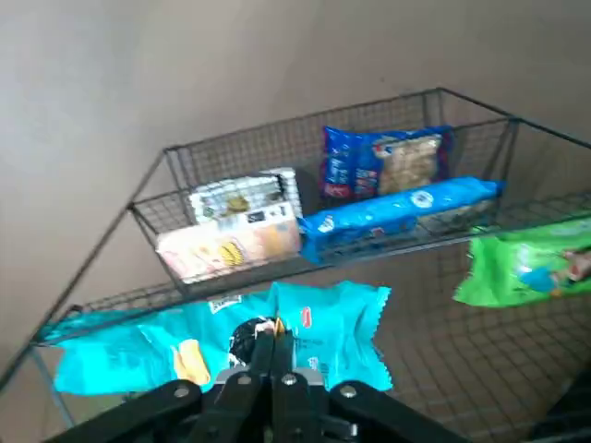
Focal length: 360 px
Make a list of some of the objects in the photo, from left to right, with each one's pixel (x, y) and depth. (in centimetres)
silver snack package: [215, 200]; 52.7 cm
pink snack package: [247, 240]; 40.3 cm
blue cookie package: [333, 329]; 15.7 cm
blue peanut bag: [339, 164]; 52.4 cm
blue cookie package: [356, 165]; 52.1 cm
blue cookie package: [399, 212]; 38.8 cm
black wire basket rack: [511, 374]; 69.8 cm
green snack bag: [546, 262]; 20.8 cm

